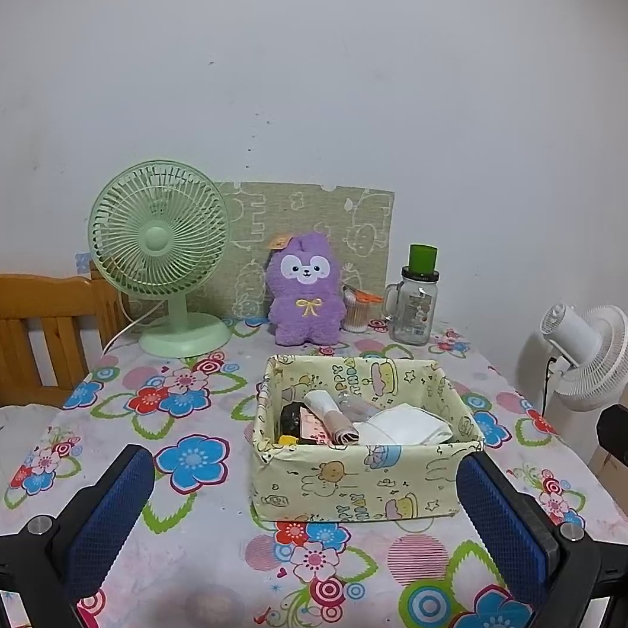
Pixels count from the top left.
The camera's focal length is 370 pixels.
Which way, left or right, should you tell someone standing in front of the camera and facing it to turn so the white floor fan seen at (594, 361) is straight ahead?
left
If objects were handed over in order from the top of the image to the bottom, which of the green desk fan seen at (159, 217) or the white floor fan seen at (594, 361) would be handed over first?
the green desk fan
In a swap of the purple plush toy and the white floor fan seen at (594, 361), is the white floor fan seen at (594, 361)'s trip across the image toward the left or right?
left
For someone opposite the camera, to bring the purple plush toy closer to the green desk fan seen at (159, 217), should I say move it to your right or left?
right
